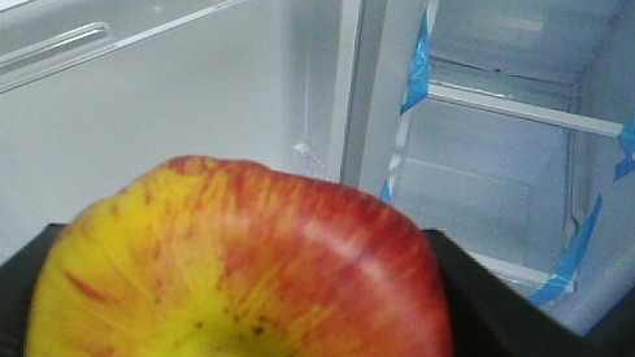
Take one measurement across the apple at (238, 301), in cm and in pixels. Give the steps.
True size ≈ 5.8 cm
Endpoints: (33, 301), (444, 301)
Size in the image = 444 - 33 = 411 px
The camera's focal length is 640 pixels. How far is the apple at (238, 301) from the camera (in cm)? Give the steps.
Depth = focal length * true size / size in the image = 640 * 5.8 / 411 = 9.0 cm
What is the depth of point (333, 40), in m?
0.506
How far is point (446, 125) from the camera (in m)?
1.313
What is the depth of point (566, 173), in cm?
117.5
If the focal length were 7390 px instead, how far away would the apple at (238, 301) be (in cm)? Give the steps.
Depth = focal length * true size / size in the image = 7390 * 5.8 / 411 = 104.3 cm
